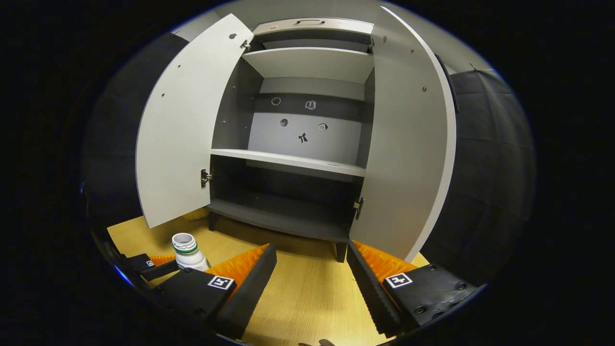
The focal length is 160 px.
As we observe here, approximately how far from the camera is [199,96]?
282 millimetres

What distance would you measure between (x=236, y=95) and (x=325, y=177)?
513mm

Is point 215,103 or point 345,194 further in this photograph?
point 345,194

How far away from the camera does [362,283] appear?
0.270 ft

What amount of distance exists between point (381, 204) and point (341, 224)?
0.278 m

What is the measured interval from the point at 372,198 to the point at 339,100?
19.00 inches

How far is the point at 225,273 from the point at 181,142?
0.375m

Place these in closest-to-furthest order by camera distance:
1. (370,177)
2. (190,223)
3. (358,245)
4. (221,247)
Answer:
(358,245) < (370,177) < (221,247) < (190,223)

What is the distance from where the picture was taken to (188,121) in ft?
0.927

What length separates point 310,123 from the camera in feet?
1.954

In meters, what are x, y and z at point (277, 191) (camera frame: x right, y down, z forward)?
(-0.133, 0.075, 0.667)

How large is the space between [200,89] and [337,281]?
71.2 centimetres

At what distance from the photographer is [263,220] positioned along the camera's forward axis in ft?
1.497

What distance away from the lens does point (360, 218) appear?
37.0 centimetres

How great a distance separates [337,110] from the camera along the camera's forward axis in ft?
1.873

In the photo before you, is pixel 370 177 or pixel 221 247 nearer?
pixel 370 177

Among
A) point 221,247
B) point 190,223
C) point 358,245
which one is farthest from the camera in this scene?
point 190,223

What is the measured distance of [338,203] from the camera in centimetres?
64.4

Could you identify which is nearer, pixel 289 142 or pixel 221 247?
pixel 221 247

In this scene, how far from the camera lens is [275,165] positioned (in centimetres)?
64.5

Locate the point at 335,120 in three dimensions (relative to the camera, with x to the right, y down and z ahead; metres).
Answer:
(0.109, -0.260, 0.580)

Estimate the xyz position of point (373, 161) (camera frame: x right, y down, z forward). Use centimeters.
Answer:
(15.4, -4.1, 34.2)

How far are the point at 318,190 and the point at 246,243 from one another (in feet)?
1.224
